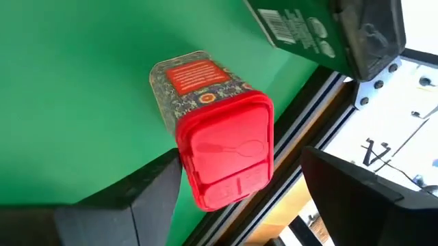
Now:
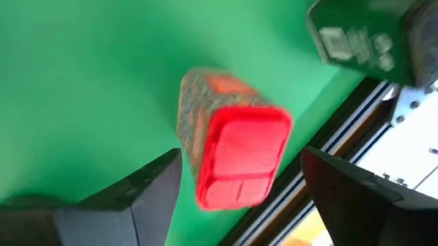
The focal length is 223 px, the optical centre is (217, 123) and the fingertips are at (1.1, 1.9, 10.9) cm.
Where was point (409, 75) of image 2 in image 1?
[352, 66]
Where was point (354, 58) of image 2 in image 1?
[299, 41]
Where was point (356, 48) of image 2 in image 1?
[296, 31]
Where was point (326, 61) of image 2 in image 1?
[274, 43]
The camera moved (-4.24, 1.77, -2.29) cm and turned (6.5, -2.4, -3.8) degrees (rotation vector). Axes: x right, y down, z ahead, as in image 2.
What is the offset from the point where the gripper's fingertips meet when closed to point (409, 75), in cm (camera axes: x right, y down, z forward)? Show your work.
Same point in image 1: (352, 66)
Lens distortion: small
Without the rotation = (352, 66) rotated by (-6.5, 2.4, 3.8) degrees = (365, 100)
Parallax in x = 365 - 409 = -44 px
Pixels from centre = 365 - 217 = 148 px
Depth = (focal length * move right - pixels from centre * move ahead) / parallax = (223 * (-4.24) - 148 * (-2.29)) / (-44) = (-945.52 - (-338.92)) / (-44) = -606.6 / (-44) = 13.8 cm
Right of the camera = (x - centre x) * depth / focal length = (409 - 217) * 13.8 / 223 = 11.9 cm
Down from the camera = (y - centre y) * depth / focal length = (75 - 123) * 13.8 / 223 = -3.0 cm
From the fingertips = (right, down, depth) - fingertips = (11.9, -3.0, 13.8) - (1.1, 1.9, 10.9) = (10.8, -4.9, 2.9) cm
Between the fingers? no
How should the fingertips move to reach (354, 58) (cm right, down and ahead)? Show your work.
Same point in image 1: (299, 41)
Lens distortion: small
Without the rotation = (299, 41) rotated by (-6.5, 2.4, 3.8) degrees = (311, 73)
Parallax in x = 311 - 354 = -43 px
Pixels from centre = 311 - 217 = 94 px
Depth = (focal length * move right - pixels from centre * move ahead) / parallax = (223 * (-4.24) - 94 * (-2.29)) / (-43) = (-945.52 - (-215.26)) / (-43) = -730.26 / (-43) = 17.0 cm
Right of the camera: about 10.6 cm
Down from the camera: about -5.0 cm
From the fingertips = (right, down, depth) - fingertips = (10.6, -5.0, 17.0) - (1.1, 1.9, 10.9) = (9.5, -6.9, 6.1) cm
Between the fingers? no
